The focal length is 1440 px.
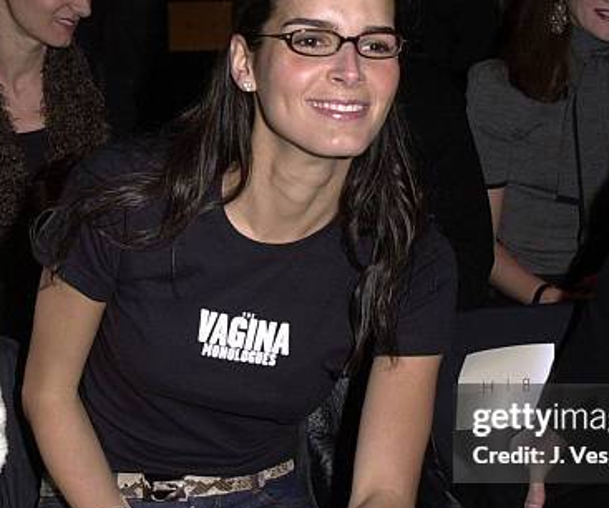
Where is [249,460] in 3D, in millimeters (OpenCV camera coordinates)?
(-83, 313, 2179)

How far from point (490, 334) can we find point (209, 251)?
0.61 m

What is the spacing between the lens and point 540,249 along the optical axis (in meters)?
3.59

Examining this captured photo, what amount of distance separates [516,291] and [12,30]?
1.36m

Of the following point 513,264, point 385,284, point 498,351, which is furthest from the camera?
point 513,264

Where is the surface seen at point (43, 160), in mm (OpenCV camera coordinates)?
(-611, -220, 3413)

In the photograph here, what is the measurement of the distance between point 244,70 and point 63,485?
648 millimetres

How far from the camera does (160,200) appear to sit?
2081 mm

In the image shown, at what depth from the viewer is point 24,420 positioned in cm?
221

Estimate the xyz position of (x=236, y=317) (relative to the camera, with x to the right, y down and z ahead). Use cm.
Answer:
(-10, 9, 208)

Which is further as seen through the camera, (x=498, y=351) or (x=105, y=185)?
(x=498, y=351)

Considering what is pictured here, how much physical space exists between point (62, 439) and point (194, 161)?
44 cm

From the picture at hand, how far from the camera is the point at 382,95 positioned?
2.02 m

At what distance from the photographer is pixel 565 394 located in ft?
7.38

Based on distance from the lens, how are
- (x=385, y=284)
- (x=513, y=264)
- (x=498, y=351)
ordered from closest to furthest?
(x=385, y=284), (x=498, y=351), (x=513, y=264)

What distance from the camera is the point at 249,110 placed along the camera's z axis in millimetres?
2136

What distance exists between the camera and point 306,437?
7.49 ft

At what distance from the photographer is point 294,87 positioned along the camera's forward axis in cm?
201

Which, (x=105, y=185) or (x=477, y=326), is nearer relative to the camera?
(x=105, y=185)

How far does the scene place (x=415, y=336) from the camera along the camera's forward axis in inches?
81.6

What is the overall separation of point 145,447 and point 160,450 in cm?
2

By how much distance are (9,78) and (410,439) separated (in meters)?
1.82
